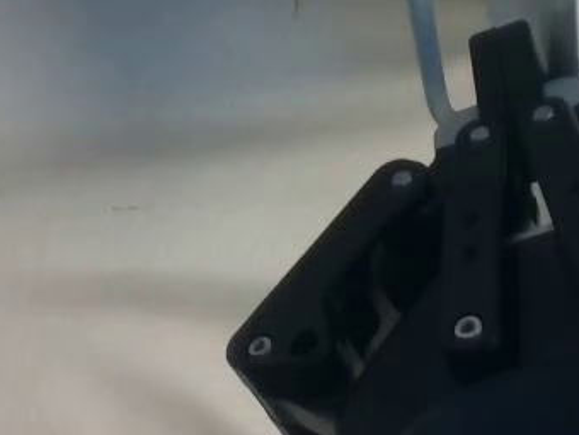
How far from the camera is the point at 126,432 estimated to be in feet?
1.892

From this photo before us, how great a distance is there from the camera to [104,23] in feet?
1.480

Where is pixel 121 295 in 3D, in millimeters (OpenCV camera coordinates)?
(-84, 39, 528)

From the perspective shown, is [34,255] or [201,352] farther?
[201,352]

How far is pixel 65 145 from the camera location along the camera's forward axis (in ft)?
1.544

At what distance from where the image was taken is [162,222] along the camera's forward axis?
0.518 meters

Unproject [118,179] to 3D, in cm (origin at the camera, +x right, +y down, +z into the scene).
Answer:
(-7.9, -1.7, 49.3)

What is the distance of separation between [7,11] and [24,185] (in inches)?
3.15

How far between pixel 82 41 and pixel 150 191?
8.6 centimetres

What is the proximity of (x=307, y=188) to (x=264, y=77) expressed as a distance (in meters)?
0.075

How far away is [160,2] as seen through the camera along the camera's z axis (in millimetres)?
459

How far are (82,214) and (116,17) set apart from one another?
0.095m

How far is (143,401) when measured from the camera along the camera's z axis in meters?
0.571

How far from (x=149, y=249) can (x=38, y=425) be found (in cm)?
10.9

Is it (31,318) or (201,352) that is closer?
(31,318)

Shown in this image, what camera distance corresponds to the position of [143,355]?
1.821 feet

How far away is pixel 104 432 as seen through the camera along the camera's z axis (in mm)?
568

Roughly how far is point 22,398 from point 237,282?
12.1 cm

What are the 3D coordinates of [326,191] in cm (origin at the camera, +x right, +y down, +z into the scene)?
(2.0, -1.4, 56.2)

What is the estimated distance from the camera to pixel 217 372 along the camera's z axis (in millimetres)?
589
